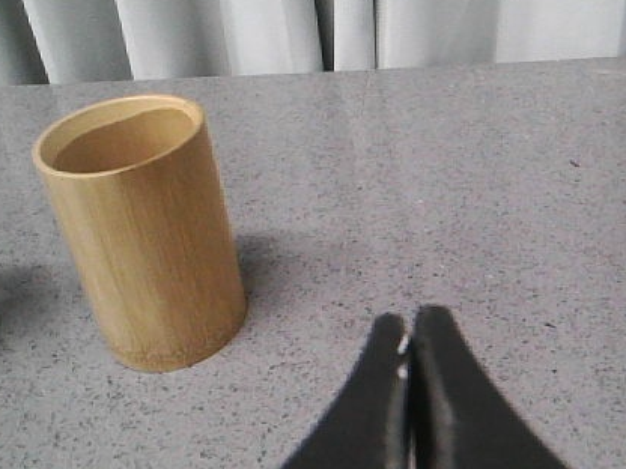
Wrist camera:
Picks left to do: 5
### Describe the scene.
A tan, open-topped cup stands on a speckled grey surface, with pale vertical panels or folds behind it. Blurry dark gripper fingers reach in from the bottom, and part of something dark shows at the left edge.

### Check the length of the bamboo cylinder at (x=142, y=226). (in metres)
0.149 m

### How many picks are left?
There are 5 picks left.

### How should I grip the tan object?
Grip it gently around its outer sides and keep it upright so that it doesn't tip over.

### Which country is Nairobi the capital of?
Nairobi is the capital of Kenya.

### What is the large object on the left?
A tan bamboo-like cup

